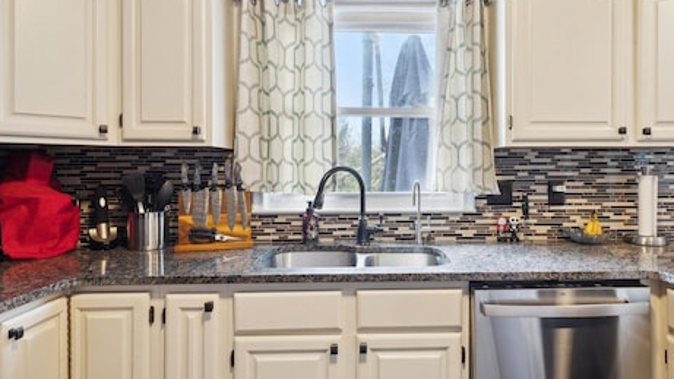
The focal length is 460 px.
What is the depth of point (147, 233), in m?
1.989
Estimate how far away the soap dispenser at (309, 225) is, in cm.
214.8
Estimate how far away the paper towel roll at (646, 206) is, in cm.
208.8
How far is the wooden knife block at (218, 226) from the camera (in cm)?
205.1
